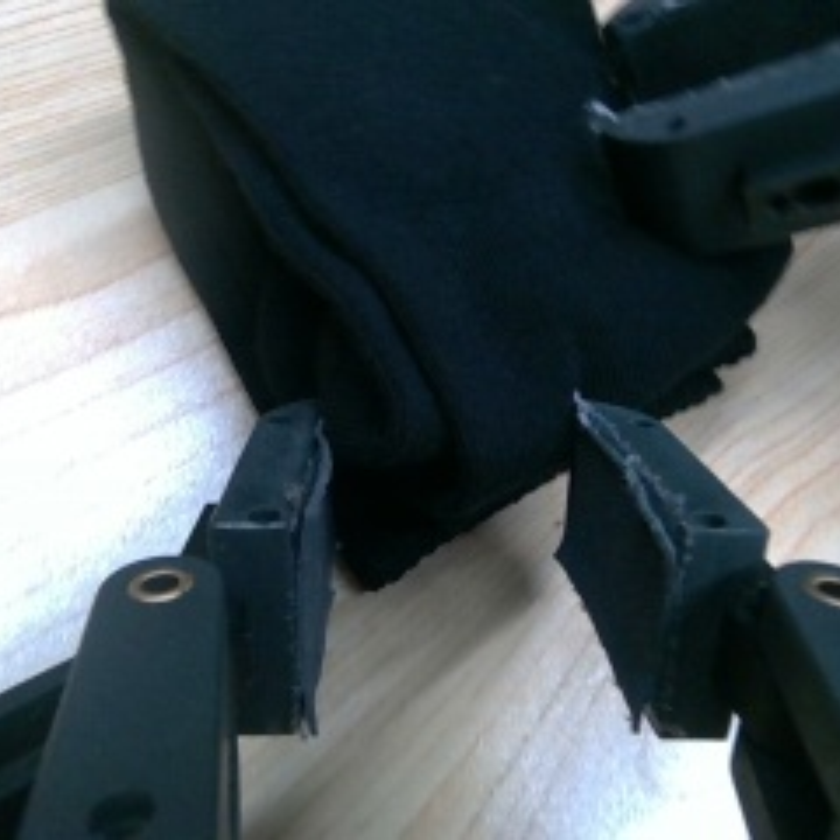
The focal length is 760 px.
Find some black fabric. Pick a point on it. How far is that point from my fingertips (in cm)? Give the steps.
Where the fingertips would meet: at (443, 471), depth ≈ 11.4 cm
Black fabric: at (432, 281), depth ≈ 8.8 cm
Forward = object depth − fingertip depth = 8.8 − 11.4 = -2.6 cm
Right of the fingertips ≈ -0.3 cm
Down from the fingertips ≈ -2.4 cm
Total distance = √(forward² + right² + down²) = √((-2.6)² + (-0.3)² + (-2.4)²) = 3.6 cm
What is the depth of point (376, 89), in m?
0.095
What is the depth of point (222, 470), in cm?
11.3
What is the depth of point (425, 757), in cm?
9.9
